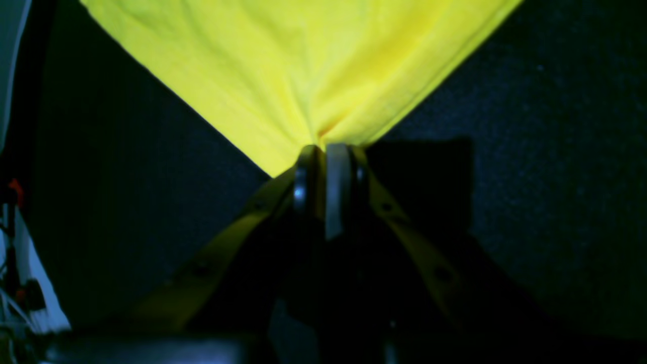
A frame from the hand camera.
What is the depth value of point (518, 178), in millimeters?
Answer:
Close to 94 millimeters.
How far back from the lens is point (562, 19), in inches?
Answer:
3.3 inches from the camera.
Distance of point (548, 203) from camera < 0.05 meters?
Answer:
No.
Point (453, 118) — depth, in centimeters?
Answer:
About 10.0 centimeters from the camera.
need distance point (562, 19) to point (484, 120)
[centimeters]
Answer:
Around 3.5 centimeters, point to point.
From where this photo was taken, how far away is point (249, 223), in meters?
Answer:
0.078 meters from the camera.
